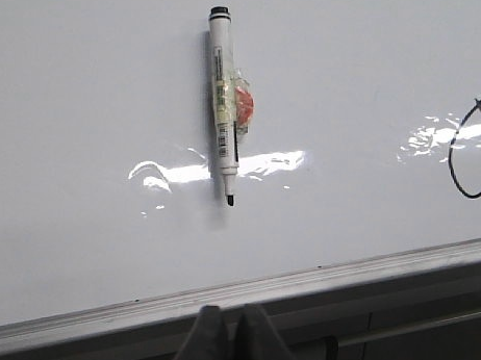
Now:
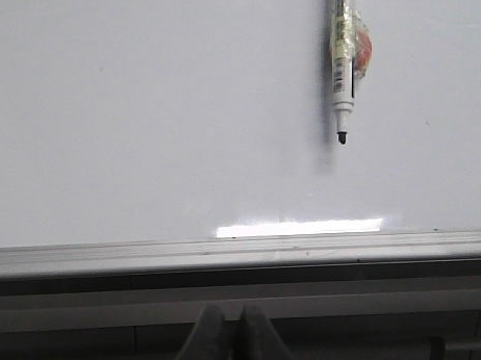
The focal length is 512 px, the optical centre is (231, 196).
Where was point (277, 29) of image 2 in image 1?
[161, 89]
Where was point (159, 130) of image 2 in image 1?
[52, 205]
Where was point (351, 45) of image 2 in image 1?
[232, 110]
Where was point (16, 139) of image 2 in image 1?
out of view
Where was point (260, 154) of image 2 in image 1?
[156, 217]
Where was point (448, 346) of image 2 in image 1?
[340, 343]
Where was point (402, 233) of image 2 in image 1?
[291, 274]
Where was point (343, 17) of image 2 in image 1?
[222, 81]
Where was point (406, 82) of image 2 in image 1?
[287, 131]
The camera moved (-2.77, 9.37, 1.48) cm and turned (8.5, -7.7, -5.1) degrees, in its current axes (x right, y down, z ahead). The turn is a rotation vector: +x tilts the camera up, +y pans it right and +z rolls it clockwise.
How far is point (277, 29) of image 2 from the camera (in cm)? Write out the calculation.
Same point in image 1: (161, 89)
Lens distortion: small
Corrected for the turn = (161, 89) rotated by (-8.5, 7.7, 5.1) degrees = (237, 164)
Parallax in y = 164 - 29 = 135 px
Pixels from centre = 164 - 196 = -32 px
Depth = (focal length * move down - pixels from centre * move ahead) / parallax = (512 * 9.37 - (-32) * 1.48) / 135 = (4797.44 - (-47.36)) / 135 = 4844.8 / 135 = 35.9 cm
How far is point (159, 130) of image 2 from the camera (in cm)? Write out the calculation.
Same point in image 1: (52, 205)
Lens distortion: small
Corrected for the turn = (52, 205) rotated by (-8.5, 7.7, 5.1) degrees = (121, 267)
Parallax in y = 267 - 130 = 137 px
Pixels from centre = 267 - 196 = 71 px
Depth = (focal length * move down - pixels from centre * move ahead) / parallax = (512 * 9.37 - 71 * 1.48) / 137 = (4797.44 - 105.08) / 137 = 4692.36 / 137 = 34.3 cm
